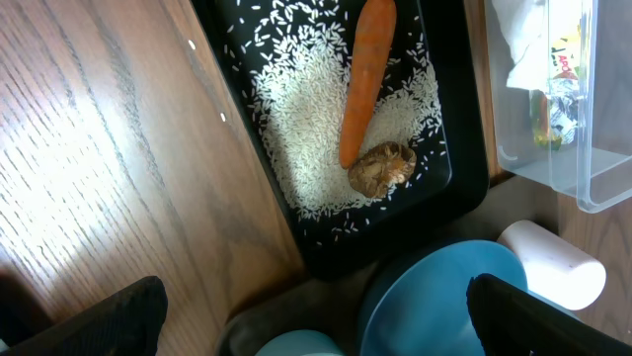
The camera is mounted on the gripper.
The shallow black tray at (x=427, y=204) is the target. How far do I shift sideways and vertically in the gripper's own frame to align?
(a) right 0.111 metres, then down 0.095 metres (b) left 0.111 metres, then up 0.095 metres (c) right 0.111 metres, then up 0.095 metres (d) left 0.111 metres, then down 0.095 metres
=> a
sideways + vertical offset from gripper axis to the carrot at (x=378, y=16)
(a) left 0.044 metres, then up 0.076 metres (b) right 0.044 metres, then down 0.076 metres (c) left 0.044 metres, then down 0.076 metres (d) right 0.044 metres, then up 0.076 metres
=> d
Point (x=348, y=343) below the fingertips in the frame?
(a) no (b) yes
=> b
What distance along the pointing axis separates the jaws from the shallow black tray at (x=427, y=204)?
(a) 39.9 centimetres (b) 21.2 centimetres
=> b
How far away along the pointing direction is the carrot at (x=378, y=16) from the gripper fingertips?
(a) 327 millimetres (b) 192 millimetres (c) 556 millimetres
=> b
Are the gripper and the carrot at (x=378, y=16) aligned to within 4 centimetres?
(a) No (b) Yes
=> a
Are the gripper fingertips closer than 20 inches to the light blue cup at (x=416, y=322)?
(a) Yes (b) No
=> a
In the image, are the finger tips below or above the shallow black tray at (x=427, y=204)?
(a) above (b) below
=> b
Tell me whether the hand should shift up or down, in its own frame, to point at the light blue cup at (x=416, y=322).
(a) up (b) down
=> b
